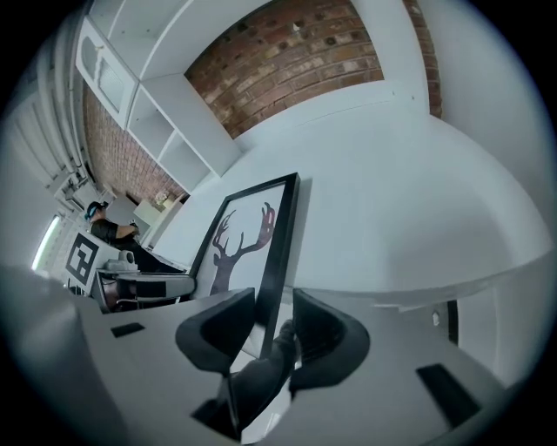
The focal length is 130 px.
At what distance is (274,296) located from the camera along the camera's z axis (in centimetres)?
10.3

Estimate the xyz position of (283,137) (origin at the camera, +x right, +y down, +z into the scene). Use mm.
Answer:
(28, -321, 427)

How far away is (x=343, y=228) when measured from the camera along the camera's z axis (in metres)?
0.124

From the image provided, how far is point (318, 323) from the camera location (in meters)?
0.064

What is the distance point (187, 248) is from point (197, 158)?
649 mm

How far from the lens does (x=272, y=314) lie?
0.318ft

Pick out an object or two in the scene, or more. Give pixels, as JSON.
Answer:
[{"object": "brick wall", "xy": [286, 52]}]

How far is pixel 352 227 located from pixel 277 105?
653mm

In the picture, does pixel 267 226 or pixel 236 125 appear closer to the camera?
pixel 267 226

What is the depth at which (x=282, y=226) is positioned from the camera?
138mm

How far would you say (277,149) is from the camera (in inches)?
14.41

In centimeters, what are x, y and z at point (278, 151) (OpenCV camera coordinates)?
(0.9, -21.1, 34.6)

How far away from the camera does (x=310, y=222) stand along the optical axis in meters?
0.149

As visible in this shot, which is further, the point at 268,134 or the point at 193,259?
the point at 268,134

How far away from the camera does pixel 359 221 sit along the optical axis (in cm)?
11.9

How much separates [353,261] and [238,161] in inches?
22.15

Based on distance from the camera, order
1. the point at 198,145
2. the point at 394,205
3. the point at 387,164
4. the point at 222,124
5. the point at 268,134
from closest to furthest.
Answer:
the point at 394,205 → the point at 387,164 → the point at 198,145 → the point at 268,134 → the point at 222,124

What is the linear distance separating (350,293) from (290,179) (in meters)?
0.152
